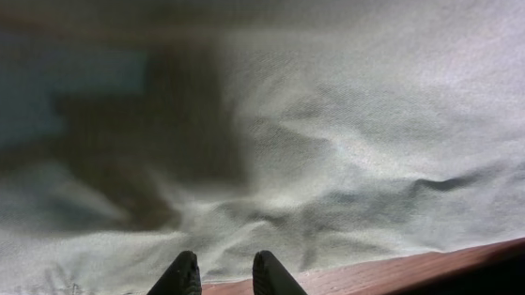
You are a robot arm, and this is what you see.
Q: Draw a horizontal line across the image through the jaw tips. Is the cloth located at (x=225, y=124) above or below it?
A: Above
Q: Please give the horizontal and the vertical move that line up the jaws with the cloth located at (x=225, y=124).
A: 0.00 m right, 0.04 m up
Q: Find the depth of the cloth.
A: Approx. 0.09 m
